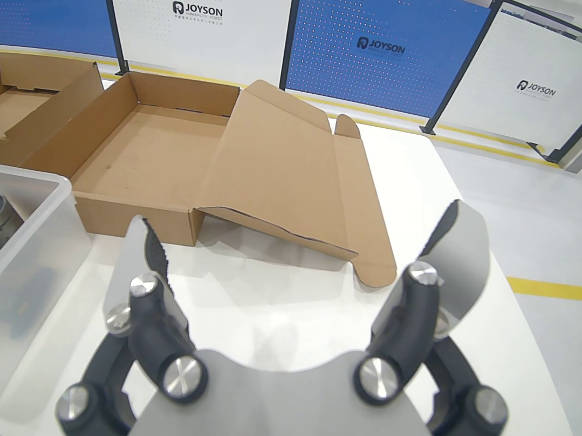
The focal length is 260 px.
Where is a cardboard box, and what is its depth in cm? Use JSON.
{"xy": [155, 149], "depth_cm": 42.6}
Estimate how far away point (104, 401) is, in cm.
6.4
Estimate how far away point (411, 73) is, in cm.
214.1
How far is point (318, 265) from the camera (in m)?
0.324
